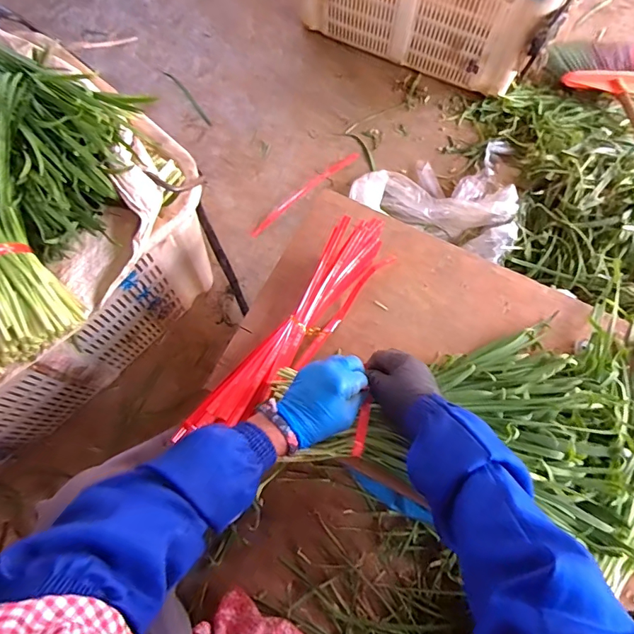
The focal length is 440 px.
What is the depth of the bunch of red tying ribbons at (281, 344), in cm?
60.5
